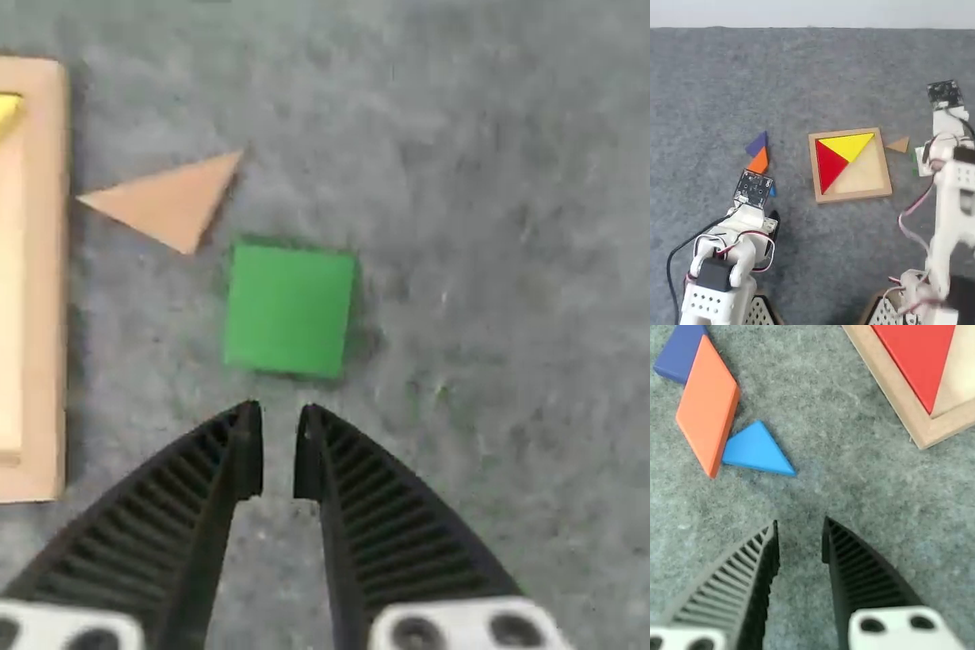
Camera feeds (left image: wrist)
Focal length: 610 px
The tan triangle at 168,199 is at a depth of 18 centimeters.
The estimated width of the green square at 290,308 is 4 centimeters.
The estimated depth of the green square at 290,308 from the camera is 18 centimeters.
The 3D distance between the green square at 290,308 and the tan triangle at 168,199 comes to 5 centimeters.
